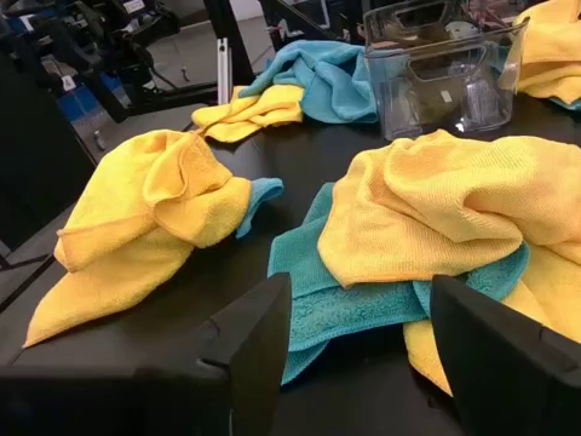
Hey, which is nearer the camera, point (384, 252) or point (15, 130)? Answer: point (384, 252)
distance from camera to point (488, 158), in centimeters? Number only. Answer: 24.8
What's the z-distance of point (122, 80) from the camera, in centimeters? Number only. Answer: 83.4
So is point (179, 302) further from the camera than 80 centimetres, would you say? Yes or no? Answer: no
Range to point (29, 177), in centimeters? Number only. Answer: 250.6
